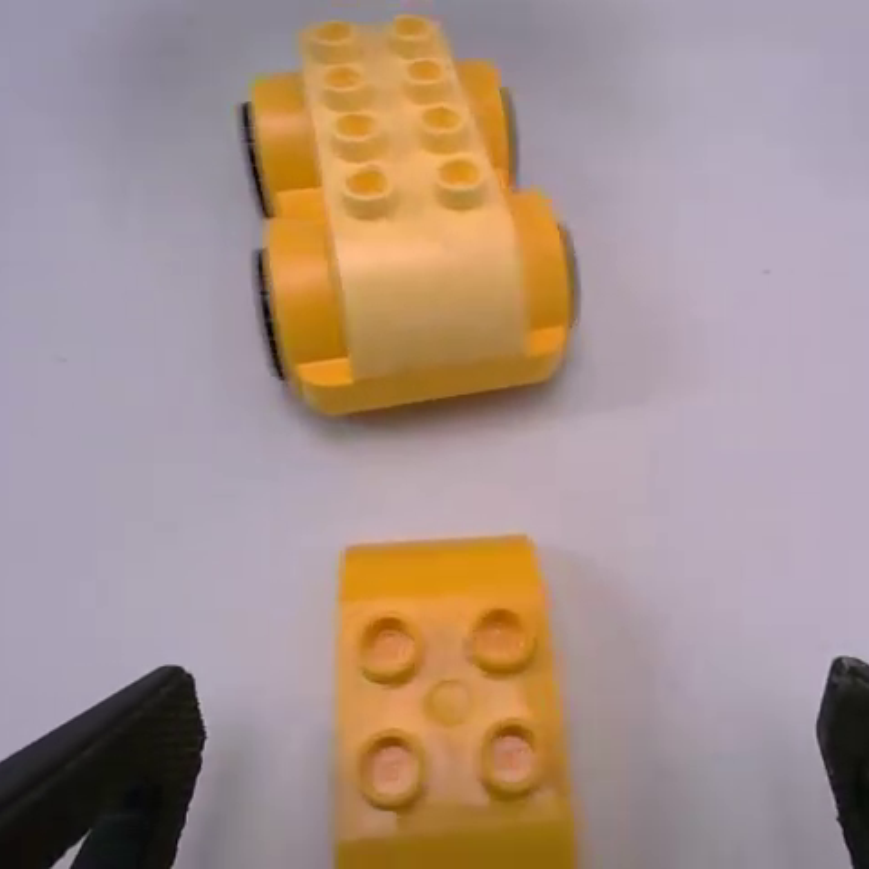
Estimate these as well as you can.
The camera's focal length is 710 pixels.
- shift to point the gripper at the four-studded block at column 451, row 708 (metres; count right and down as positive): [-0.008, +0.002]
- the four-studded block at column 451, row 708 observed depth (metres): 0.096
